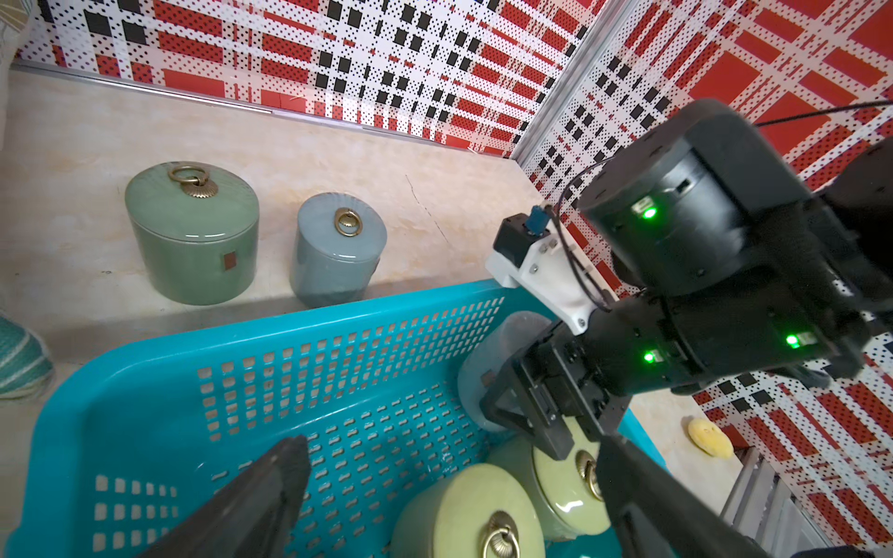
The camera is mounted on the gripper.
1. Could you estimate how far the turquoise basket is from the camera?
roughly 0.157 m
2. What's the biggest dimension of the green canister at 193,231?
roughly 0.112 m
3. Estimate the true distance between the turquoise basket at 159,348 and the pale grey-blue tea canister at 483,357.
roughly 0.221 m
